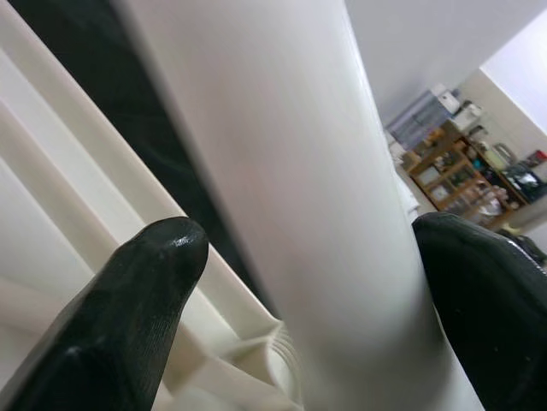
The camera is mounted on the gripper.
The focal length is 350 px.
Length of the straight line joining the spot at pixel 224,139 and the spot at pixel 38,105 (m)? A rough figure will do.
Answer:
I get 0.19 metres.
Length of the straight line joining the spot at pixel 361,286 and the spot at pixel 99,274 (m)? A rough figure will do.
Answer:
I get 0.05 metres.
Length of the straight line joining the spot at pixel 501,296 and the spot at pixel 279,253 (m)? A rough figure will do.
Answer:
I get 0.04 metres.
